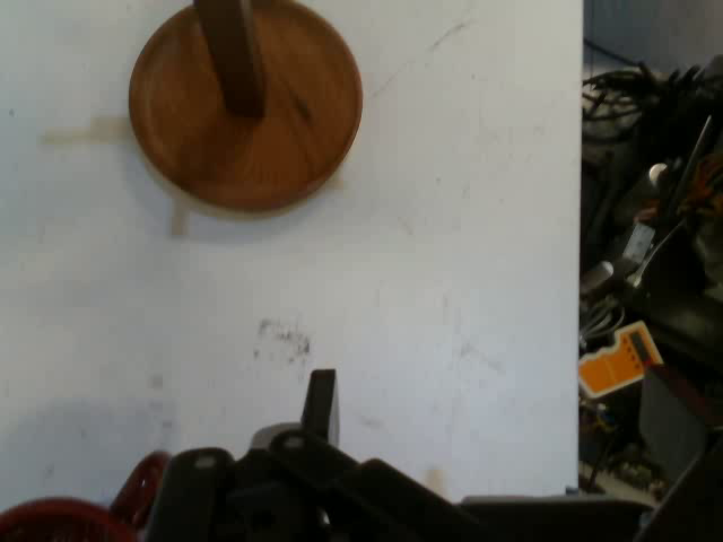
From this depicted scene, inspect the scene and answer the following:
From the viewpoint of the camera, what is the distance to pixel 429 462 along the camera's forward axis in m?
0.398

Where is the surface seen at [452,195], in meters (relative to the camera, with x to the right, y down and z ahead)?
(0.058, -0.048, 0.441)

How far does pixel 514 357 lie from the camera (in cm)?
41.3

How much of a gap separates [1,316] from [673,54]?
106.5 centimetres

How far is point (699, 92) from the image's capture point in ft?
2.481

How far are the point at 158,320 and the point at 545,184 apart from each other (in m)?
0.258

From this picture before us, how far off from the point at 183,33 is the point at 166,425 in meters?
0.248

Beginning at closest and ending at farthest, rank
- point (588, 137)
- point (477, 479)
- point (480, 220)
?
point (477, 479) → point (480, 220) → point (588, 137)

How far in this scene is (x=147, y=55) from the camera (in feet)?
1.440

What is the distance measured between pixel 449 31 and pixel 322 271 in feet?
0.621

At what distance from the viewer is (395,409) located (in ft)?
1.332

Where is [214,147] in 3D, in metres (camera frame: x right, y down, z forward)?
(-0.094, -0.079, 0.437)

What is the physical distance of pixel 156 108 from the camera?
43.5 cm

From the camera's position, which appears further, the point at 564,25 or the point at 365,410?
the point at 564,25

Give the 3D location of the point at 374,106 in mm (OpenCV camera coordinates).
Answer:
(8, -110, 456)

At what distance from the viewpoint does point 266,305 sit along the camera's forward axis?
423 mm

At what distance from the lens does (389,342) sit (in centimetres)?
41.6

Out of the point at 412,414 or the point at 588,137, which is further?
the point at 588,137

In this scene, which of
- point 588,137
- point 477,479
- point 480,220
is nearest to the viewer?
point 477,479

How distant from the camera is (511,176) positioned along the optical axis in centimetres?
44.4

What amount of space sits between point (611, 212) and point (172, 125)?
0.626 metres

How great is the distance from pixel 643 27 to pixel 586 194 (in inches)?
15.35

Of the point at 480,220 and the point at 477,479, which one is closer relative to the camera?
the point at 477,479
